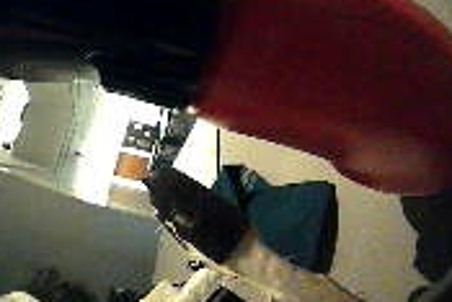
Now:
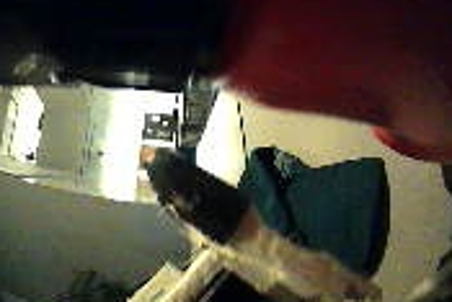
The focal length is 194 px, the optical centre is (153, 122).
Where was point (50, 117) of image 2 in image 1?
[33, 110]
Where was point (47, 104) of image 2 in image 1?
[31, 96]
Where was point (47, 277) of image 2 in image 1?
[9, 268]
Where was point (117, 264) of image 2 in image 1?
[81, 266]
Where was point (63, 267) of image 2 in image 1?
[26, 261]
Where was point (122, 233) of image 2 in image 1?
[90, 235]
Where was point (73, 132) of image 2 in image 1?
[54, 129]
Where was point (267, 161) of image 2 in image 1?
[234, 177]
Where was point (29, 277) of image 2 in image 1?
out of view
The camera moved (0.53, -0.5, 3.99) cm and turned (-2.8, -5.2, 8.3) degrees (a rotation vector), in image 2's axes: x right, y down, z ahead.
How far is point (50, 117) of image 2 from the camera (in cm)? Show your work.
Match in image 1: (33, 110)
Lens distortion: too large to triangulate
Estimated depth ≈ 376.1 cm
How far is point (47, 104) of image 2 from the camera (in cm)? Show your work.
Match in image 1: (31, 96)
Lens distortion: too large to triangulate
Estimated depth ≈ 375.4 cm
